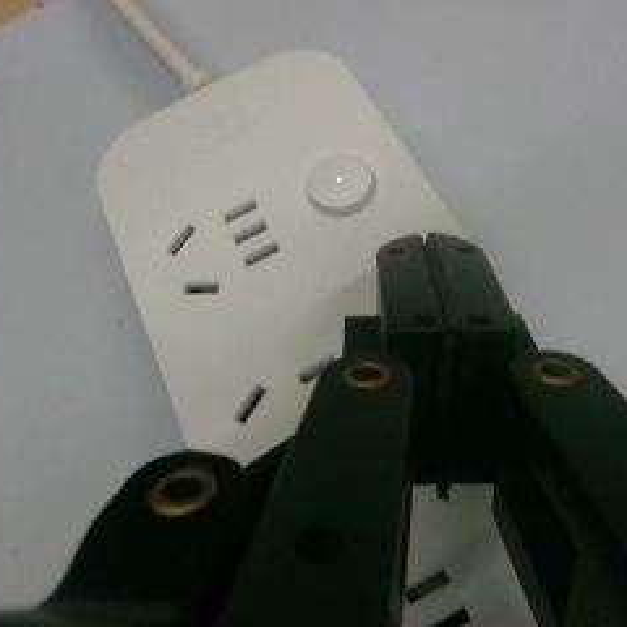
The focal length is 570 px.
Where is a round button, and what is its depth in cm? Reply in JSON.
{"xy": [340, 186], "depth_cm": 12.3}
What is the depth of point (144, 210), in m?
0.13
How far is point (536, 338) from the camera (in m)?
0.14
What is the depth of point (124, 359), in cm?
14.9
